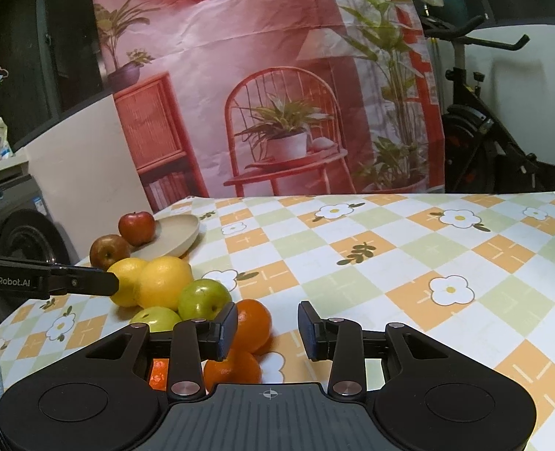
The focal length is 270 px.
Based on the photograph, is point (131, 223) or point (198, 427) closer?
point (198, 427)

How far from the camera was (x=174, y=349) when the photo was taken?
7.3 cm

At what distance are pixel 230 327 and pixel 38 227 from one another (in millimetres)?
1324

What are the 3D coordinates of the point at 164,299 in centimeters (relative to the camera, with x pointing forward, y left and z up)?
(22.9, 10.3, -6.6)

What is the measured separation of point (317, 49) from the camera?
827 millimetres

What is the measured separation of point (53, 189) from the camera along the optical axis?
102.4cm

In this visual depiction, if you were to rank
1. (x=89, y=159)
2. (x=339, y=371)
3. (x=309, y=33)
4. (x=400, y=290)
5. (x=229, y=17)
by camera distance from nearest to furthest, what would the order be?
(x=339, y=371), (x=400, y=290), (x=229, y=17), (x=309, y=33), (x=89, y=159)

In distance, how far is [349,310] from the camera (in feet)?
0.67

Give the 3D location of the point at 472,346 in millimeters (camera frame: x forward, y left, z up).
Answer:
(134, -130, -76)

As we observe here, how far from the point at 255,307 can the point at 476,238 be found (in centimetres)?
24.0

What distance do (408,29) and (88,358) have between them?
4.320 feet

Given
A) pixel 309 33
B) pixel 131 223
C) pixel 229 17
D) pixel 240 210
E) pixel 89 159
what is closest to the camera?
pixel 131 223

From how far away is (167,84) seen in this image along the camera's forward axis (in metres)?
0.77

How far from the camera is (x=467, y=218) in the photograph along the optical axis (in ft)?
0.92

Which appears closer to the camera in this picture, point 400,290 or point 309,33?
point 400,290

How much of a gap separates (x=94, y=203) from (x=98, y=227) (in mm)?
125

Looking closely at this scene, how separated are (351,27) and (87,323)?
114.7cm

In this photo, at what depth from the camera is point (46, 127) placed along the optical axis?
3.253 feet

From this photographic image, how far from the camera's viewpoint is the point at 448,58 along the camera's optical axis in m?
0.89

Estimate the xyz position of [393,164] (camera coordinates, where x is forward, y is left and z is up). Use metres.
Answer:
(1.038, -0.476, 0.256)

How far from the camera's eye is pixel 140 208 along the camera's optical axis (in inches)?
45.77

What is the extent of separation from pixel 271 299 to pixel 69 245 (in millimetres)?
1398

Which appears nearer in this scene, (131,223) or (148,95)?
(131,223)
